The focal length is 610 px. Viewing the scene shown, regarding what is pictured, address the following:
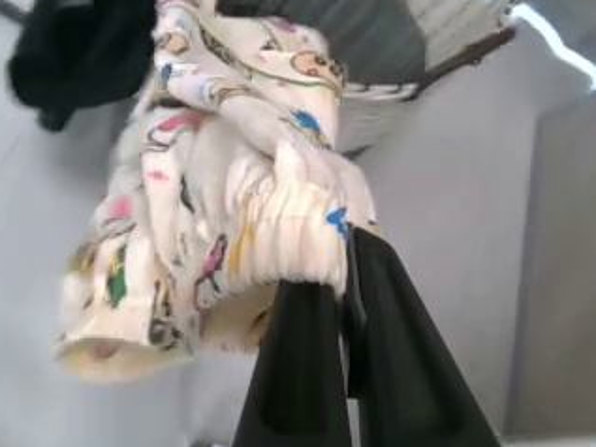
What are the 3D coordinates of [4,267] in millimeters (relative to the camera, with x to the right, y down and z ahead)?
(-392, 60, 802)

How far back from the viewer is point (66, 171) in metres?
0.884

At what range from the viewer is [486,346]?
45.81 inches

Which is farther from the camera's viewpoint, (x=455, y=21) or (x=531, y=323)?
(x=531, y=323)

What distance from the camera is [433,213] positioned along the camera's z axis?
3.972 ft

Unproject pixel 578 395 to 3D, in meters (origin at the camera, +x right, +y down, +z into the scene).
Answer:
(0.484, 0.298, 1.038)

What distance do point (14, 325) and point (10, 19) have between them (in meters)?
0.461

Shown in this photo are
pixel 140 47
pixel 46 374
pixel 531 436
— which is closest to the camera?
pixel 140 47

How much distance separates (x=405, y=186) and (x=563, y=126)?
0.484 m

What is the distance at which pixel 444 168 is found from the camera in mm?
1267

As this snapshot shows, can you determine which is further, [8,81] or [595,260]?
[595,260]

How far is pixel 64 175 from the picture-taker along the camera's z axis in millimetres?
880

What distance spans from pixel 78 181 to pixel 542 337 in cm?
87.7

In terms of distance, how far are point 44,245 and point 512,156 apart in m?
1.017

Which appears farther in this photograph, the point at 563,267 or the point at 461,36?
the point at 563,267

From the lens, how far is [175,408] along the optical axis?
848 millimetres

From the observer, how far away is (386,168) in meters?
1.186

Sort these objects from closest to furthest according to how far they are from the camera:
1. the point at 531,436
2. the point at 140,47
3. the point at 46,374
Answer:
the point at 140,47
the point at 46,374
the point at 531,436

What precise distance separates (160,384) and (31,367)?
6.92 inches

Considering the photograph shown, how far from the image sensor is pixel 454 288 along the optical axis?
1172 mm

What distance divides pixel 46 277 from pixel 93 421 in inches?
8.14

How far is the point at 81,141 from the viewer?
910 millimetres

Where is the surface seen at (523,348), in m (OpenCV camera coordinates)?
(0.440, 0.245, 1.178)
